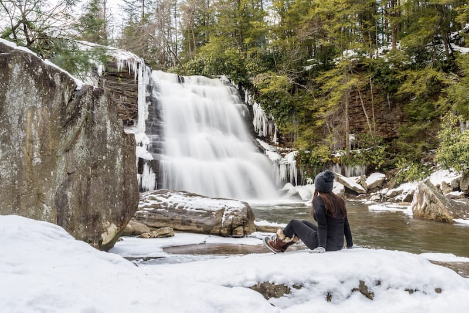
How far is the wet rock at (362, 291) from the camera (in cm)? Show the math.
Opposite edges: (351, 289), (373, 297)
Real size: about 18.9 cm
Size in pixels = sqrt((373 - 351)^2 + (297 - 289)^2) = 23 px
Focal length: about 310 px
Distance = focal length * real size / size in pixels = 310 * 18.9 / 23 = 254.7 cm
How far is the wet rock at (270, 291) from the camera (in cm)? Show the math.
Opposite edges: (249, 287), (290, 293)
Real size: about 32.6 cm
Size in pixels = sqrt((290 - 249)^2 + (293 - 287)^2) = 41 px
Distance = focal length * real size / size in pixels = 310 * 32.6 / 41 = 246.5 cm
